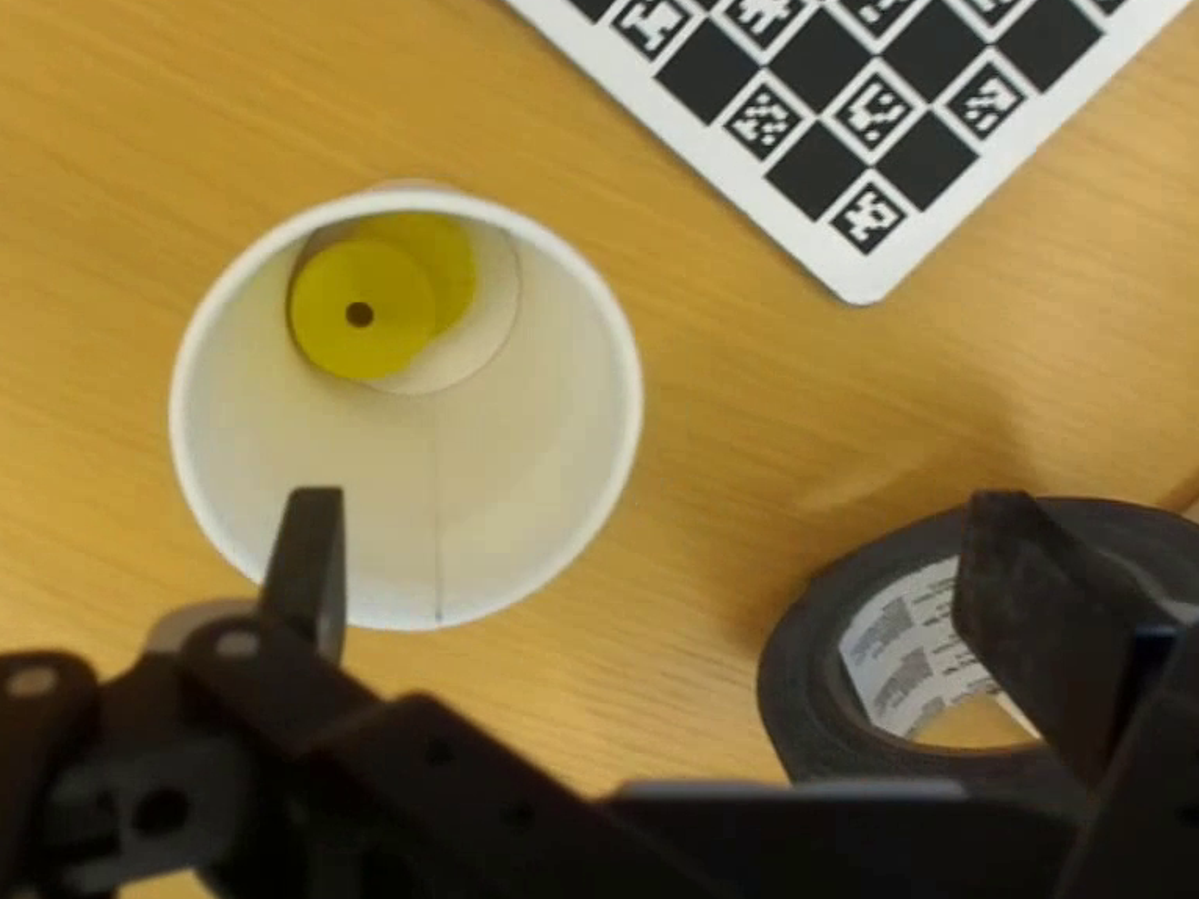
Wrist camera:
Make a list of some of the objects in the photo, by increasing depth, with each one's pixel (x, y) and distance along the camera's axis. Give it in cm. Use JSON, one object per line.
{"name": "white paper cup", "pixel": [471, 478], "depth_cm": 28.1}
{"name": "yellow disc", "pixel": [442, 246], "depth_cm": 30.9}
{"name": "yellow disc", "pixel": [360, 307], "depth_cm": 31.6}

